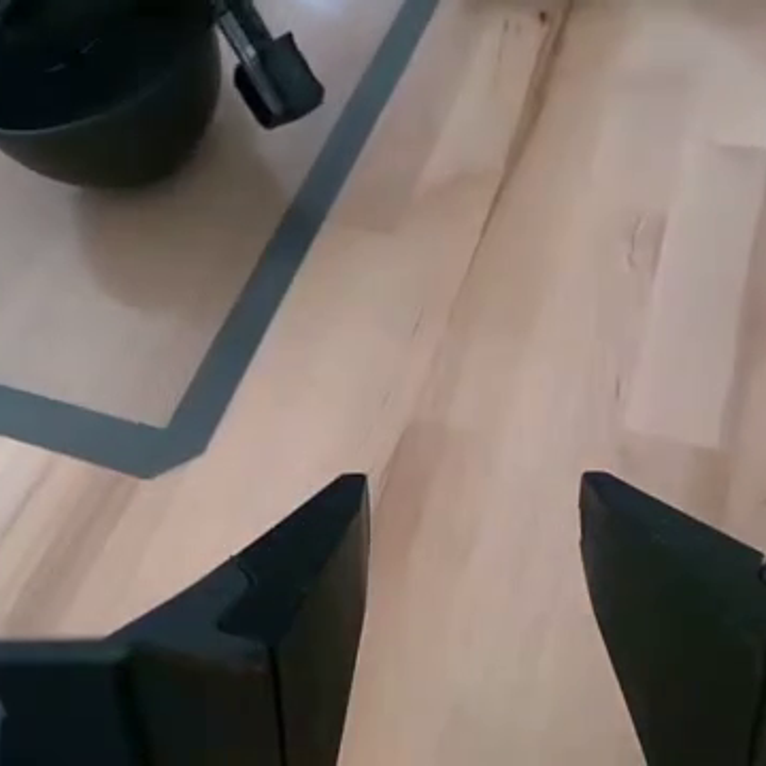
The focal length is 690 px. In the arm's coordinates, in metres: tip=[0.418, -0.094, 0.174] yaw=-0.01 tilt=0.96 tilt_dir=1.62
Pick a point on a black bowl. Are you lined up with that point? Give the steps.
Black bowl: pixel (92, 73)
Going straight down, the gripper lands at: (487, 714)
Error right in the image ≈ -0.226 m
Error up in the image ≈ 0.361 m
Image right, in the arm's axes = (cos(yaw), sin(yaw)) = (cos(-0.01), sin(-0.01)) = (1.000, -0.010)
Image up, in the arm's axes = (-sin(yaw), cos(yaw)) = (0.010, 1.000)
Move = error right × image right + error up × image up = -0.226 × (1.000, -0.010) + 0.361 × (0.010, 1.000) = (-0.222, 0.363) m
Target = tip + move = (0.418, -0.094) + (-0.222, 0.363) = (0.196, 0.269) m
Length of the move = √((-0.222)² + 0.363²) = 0.426 m
Lined up (within 0.02 m)? 0.426 ≥ 0.02, so no
